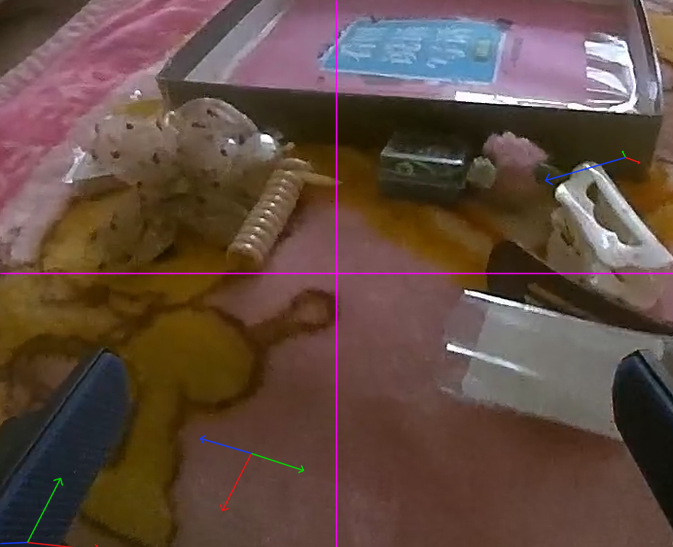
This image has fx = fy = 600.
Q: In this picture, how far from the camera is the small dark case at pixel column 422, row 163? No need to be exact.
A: ~11 inches
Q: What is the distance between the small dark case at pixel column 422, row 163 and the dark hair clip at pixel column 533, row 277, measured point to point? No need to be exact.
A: ~3 inches
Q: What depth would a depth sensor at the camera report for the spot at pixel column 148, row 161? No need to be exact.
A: ~11 inches
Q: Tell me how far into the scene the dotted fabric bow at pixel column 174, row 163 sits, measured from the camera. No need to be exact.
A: ~11 inches
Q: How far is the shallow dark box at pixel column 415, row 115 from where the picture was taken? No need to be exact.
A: ~12 inches
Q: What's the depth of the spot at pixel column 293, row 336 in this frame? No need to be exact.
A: ~10 inches
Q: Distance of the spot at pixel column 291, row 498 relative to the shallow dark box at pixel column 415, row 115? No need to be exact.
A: ~8 inches
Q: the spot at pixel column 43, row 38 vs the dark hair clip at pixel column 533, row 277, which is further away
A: The spot at pixel column 43, row 38
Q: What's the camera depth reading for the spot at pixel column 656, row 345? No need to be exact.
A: ~8 inches
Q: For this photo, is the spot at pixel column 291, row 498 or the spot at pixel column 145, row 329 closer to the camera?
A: The spot at pixel column 291, row 498
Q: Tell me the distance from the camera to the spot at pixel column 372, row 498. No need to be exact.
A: ~8 inches
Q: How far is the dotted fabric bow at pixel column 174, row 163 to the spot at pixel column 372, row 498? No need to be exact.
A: ~7 inches
